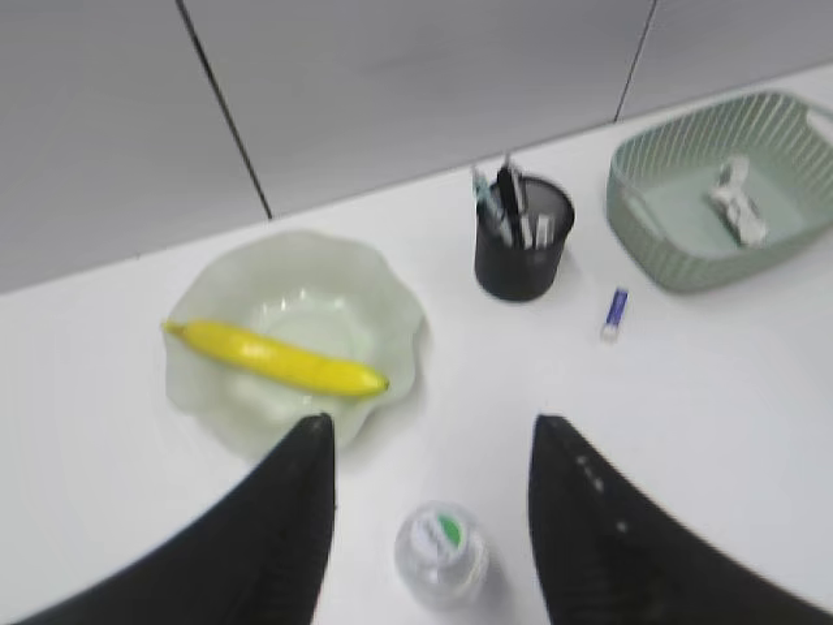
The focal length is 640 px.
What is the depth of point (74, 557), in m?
0.51
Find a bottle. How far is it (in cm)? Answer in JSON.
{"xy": [440, 543], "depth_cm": 34.2}
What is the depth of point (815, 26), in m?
0.69
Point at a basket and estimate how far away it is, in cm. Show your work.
Pixel: (678, 179)
Endpoints: (700, 111), (759, 271)
Apparent span = √((759 − 700)² + (271 − 111)²) = 171 px
Actual span ≈ 16.0 cm
Distance from the camera = focal length × actual span / apparent span = 640 × 16.0 / 171 = 59.9 cm
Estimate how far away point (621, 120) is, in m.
0.71
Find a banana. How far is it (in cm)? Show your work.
Pixel: (279, 361)
Endpoints: (163, 326), (383, 391)
Apparent span = √((383 − 163)² + (391 − 326)²) = 229 px
Actual span ≈ 18.3 cm
Distance from the camera = focal length × actual span / apparent span = 640 × 18.3 / 229 = 51.1 cm
